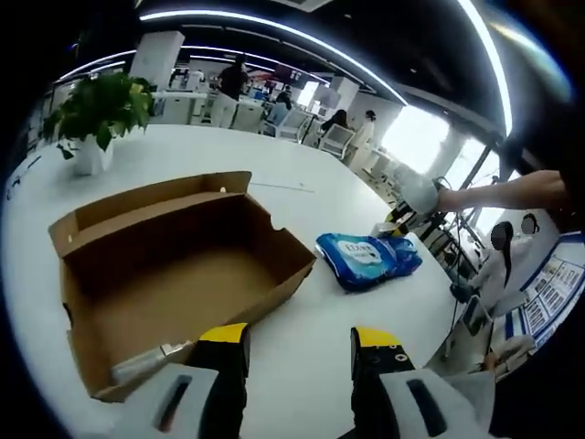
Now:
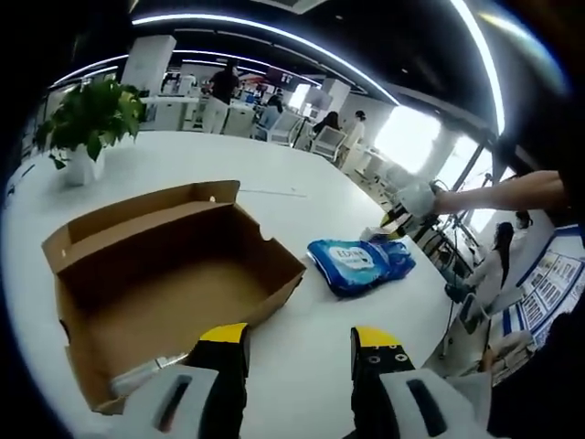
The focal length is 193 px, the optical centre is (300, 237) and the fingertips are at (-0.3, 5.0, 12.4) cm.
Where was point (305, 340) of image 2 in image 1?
[312, 332]
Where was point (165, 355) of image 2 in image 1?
[170, 342]
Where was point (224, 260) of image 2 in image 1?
[234, 249]
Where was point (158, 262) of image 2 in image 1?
[167, 249]
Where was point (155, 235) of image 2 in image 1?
[165, 222]
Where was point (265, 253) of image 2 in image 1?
[275, 243]
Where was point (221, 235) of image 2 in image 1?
[231, 224]
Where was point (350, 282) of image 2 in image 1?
[358, 276]
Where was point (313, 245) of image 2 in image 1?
[322, 238]
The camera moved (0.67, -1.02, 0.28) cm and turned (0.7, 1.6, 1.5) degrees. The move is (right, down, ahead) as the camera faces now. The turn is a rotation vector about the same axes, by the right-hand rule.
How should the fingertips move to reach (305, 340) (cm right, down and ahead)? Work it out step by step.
Match in image 1: (312, 332)
Lens distortion: small
Without the rotation = (312, 332) rotated by (-0.7, -1.6, -1.5) degrees = (309, 335)
Disparity in y = 335 - 340 = -5 px, too small to triangulate
Depth ≈ 24.9 cm
Right of the camera ≈ 0.7 cm
Down from the camera ≈ 14.7 cm
Offset = (right, down, depth) - fingertips = (0.7, 14.7, 24.9) - (-0.3, 5.0, 12.4) = (1.0, 9.7, 12.5) cm
Would the fingertips close on that exact spot? no
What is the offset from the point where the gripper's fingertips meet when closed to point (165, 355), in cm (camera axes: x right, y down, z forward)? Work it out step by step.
Match in image 1: (170, 342)
Lens distortion: too large to triangulate
Depth ≈ 15.2 cm
Right of the camera ≈ -15.9 cm
Down from the camera ≈ 13.7 cm
Offset = (right, down, depth) - fingertips = (-15.9, 13.7, 15.2) - (-0.3, 5.0, 12.4) = (-15.6, 8.7, 2.8) cm
Would the fingertips close on that exact spot? no
